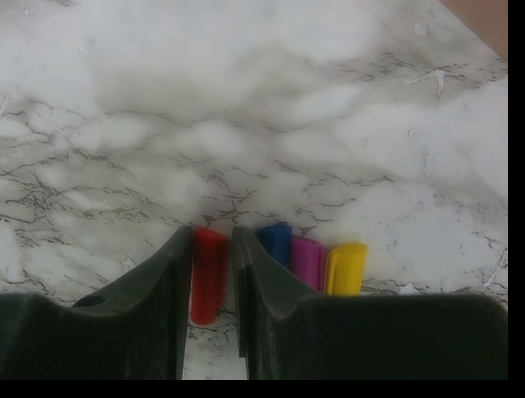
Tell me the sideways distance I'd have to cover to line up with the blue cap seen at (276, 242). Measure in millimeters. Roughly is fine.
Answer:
Right: 26 millimetres.
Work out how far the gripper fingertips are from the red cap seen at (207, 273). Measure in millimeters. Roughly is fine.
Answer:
17 millimetres.
